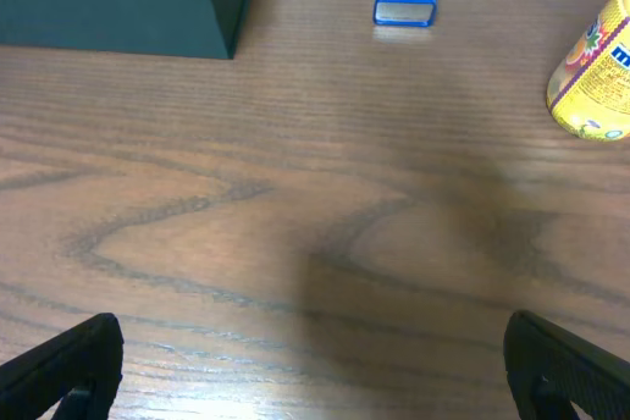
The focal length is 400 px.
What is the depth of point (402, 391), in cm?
18.3
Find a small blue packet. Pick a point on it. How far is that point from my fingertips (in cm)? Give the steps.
Where the fingertips would meet: at (307, 344), depth ≈ 9.5 cm
Small blue packet: at (404, 6), depth ≈ 25.1 cm
Forward = object depth - fingertip depth = 25.1 - 9.5 = 15.6 cm
Right of the fingertips ≈ 6.2 cm
Down from the fingertips ≈ -15.7 cm
Total distance = sqrt(forward^2 + right^2 + down^2) = sqrt(15.6^2 + 6.2^2 + (-15.7)^2) = 23.0 cm
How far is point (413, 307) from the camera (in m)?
0.20
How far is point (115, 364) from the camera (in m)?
0.10
